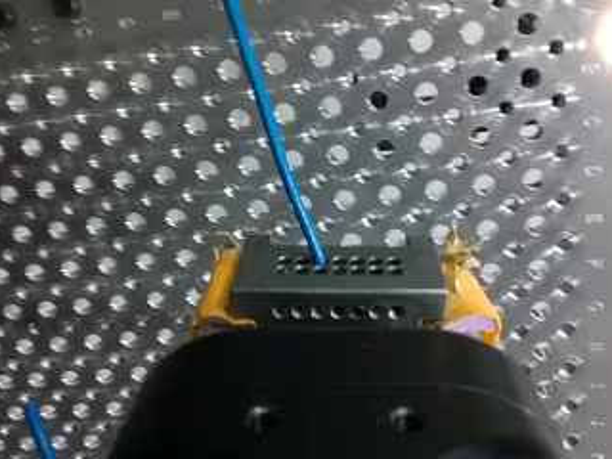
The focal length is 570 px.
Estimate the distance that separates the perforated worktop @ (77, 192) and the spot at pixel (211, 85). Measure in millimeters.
84

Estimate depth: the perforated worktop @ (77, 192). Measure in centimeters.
27.3

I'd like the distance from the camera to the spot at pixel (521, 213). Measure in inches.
9.4

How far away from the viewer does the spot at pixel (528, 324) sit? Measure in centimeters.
25.4

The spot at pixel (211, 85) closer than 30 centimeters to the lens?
Yes

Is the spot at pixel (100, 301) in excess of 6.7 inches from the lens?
Yes

